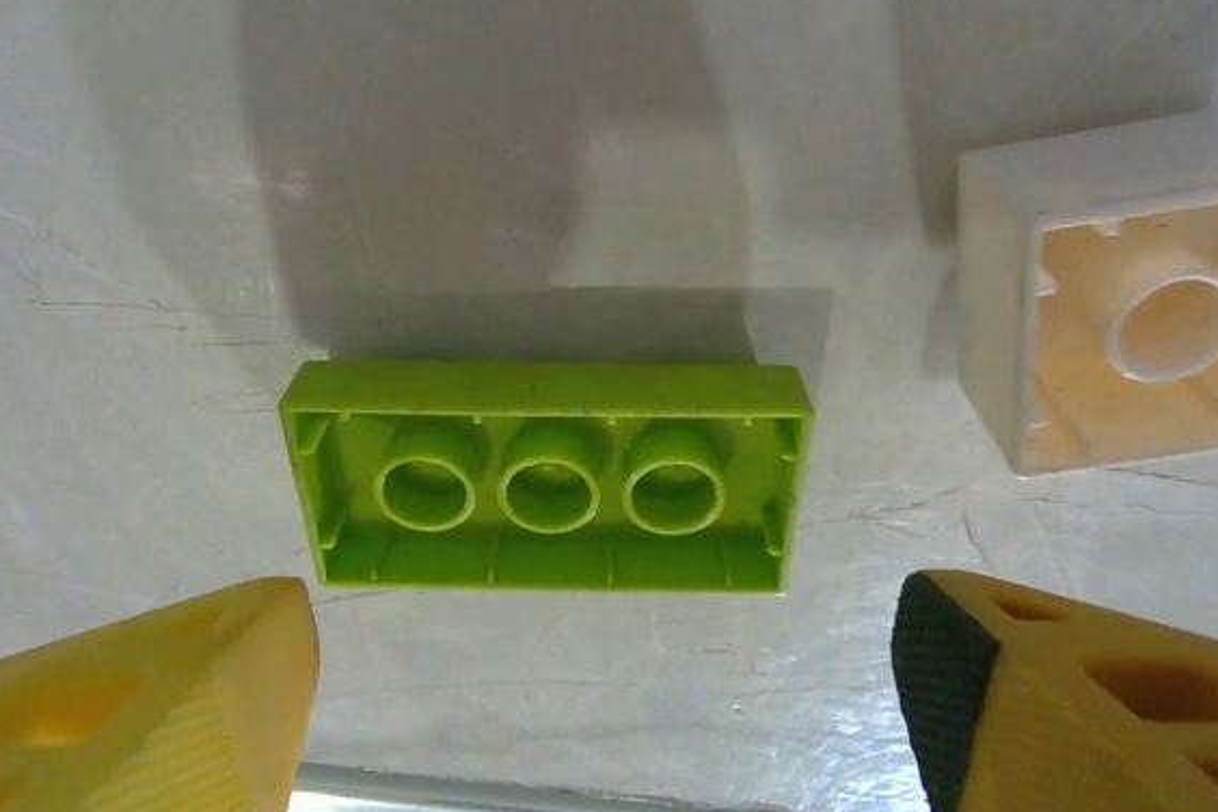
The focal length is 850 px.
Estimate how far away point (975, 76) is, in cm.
9.3
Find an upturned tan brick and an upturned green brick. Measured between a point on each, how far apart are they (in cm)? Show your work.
Upturned tan brick: at (1143, 299), depth ≈ 8.4 cm
Upturned green brick: at (551, 476), depth ≈ 11.3 cm
Offset in the image plane ≈ 6.5 cm
Depth offset = 11.3 - 8.4 = 2.9 cm
Straight-line distance = sqrt(offset in the image plane^2 + depth offset^2) = sqrt(6.5^2 + 2.9^2) = 7.1 cm
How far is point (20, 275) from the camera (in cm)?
10.9
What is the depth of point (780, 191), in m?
0.101
